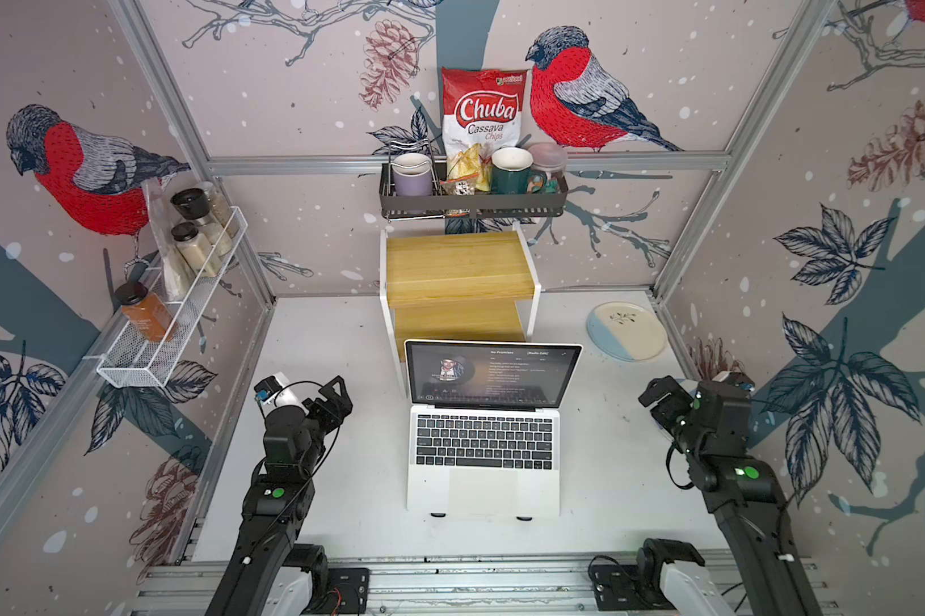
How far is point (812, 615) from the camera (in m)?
0.42
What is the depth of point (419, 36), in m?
0.80
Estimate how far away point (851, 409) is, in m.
0.70
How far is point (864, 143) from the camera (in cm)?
66.0
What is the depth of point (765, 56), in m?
0.81
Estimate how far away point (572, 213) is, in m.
1.11
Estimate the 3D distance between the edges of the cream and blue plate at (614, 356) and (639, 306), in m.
0.19
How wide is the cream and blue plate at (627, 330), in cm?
21.4
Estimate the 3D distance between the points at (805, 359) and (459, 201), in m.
0.73
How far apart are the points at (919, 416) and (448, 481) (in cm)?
74.1
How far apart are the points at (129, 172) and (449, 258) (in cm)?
60.7
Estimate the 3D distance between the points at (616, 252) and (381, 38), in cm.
82.2
